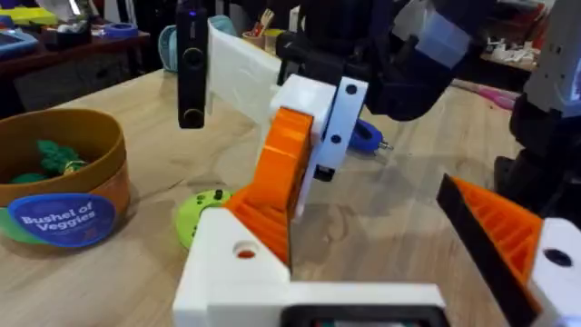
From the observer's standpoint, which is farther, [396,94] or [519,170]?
[519,170]

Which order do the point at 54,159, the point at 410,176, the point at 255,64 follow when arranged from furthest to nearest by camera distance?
the point at 410,176, the point at 54,159, the point at 255,64

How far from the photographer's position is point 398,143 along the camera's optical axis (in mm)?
549

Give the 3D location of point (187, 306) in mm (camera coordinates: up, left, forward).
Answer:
(-29, 21, 68)

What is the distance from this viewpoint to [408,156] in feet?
1.694

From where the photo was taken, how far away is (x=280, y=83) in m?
0.219

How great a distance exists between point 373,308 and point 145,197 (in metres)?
0.372

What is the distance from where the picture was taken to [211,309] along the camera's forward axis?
0.068 m

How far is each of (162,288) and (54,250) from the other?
0.387 feet

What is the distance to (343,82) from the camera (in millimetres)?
203

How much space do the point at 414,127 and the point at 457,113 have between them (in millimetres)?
132

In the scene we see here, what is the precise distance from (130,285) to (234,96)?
0.642ft

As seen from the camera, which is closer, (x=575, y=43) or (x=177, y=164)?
(x=575, y=43)

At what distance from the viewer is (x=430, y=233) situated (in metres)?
0.384

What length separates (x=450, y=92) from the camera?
76.2 centimetres

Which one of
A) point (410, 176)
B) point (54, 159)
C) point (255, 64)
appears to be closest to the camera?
point (255, 64)

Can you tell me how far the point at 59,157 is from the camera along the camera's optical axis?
1.092 ft

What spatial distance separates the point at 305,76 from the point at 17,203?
24.6cm

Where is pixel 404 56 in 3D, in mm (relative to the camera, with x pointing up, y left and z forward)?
(84, -89, 252)

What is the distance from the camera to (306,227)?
1.235 feet

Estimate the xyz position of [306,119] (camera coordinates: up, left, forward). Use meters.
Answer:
(0.023, -0.009, 0.158)

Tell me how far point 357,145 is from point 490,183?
197mm
